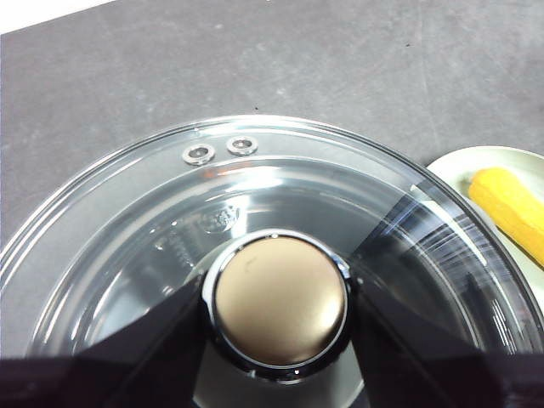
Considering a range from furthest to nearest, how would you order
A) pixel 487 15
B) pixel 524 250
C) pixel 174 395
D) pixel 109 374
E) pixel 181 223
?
1. pixel 487 15
2. pixel 524 250
3. pixel 181 223
4. pixel 174 395
5. pixel 109 374

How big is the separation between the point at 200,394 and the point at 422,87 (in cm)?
45.8

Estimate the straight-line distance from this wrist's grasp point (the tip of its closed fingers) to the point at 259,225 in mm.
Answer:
44

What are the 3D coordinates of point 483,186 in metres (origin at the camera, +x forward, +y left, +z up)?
(0.362, -0.191, 0.017)

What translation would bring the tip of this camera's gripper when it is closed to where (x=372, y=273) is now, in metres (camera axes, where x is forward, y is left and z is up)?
(0.032, -0.040, -0.002)

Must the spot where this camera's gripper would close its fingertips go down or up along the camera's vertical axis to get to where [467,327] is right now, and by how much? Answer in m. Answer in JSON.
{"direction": "down", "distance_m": 0.019}

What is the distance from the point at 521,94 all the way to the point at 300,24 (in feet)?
0.970

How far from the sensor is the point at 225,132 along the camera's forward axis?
18.4 cm

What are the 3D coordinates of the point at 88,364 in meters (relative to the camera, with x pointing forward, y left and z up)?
(0.060, 0.029, -0.025)

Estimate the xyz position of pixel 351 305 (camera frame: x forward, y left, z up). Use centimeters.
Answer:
(11.3, -2.1, -3.0)

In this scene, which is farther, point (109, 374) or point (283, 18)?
point (283, 18)

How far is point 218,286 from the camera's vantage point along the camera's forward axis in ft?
0.356

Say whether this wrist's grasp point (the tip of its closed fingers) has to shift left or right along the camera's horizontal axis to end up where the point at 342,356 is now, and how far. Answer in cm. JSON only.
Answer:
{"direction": "right", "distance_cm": 2.0}

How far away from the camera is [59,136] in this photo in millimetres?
433

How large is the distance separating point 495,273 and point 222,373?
0.108 meters

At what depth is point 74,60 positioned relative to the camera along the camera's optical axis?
498mm

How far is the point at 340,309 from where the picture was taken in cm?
10.6

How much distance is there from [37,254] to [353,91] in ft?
1.321

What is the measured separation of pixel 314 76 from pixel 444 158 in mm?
190

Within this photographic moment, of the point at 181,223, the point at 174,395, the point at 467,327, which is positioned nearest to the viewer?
the point at 174,395

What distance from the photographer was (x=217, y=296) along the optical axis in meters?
0.107

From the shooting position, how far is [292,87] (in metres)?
0.473

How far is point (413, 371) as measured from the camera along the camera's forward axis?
78mm

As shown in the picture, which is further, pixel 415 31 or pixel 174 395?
pixel 415 31

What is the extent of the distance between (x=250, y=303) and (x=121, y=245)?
0.078 metres

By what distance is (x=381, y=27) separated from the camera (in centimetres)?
53.4

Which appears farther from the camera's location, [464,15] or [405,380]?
[464,15]
